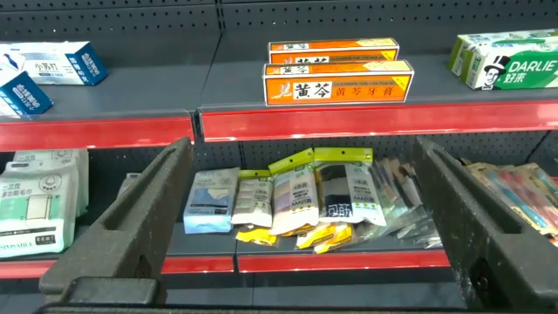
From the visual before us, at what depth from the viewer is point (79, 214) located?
767 millimetres

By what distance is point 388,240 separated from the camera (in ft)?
2.340

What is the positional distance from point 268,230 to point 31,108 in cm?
51.5

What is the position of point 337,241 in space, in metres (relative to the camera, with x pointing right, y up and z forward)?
(0.138, -0.191, 0.657)

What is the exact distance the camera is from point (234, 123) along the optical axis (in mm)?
374

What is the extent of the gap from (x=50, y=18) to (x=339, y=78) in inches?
24.22

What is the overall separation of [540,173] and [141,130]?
1.090m

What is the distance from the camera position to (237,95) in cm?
39.9

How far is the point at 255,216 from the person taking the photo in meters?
0.713

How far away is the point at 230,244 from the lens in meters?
0.707

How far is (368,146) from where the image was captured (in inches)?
32.87

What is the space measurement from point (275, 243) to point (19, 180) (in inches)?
26.29

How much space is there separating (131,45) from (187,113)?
30.5 cm

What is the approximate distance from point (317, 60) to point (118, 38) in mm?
447

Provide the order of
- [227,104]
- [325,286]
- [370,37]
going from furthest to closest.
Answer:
1. [325,286]
2. [370,37]
3. [227,104]

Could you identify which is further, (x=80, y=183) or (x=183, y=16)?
(x=80, y=183)

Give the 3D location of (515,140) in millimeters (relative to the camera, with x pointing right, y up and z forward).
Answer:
(727, 53, 869)

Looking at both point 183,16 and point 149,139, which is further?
point 183,16

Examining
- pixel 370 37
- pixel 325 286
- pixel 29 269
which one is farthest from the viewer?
pixel 325 286

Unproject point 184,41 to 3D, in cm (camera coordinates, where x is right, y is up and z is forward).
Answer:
(-18.8, 23.5, 57.3)

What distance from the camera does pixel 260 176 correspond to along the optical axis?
82.5cm

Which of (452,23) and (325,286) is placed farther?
(325,286)

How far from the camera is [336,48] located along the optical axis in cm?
40.4
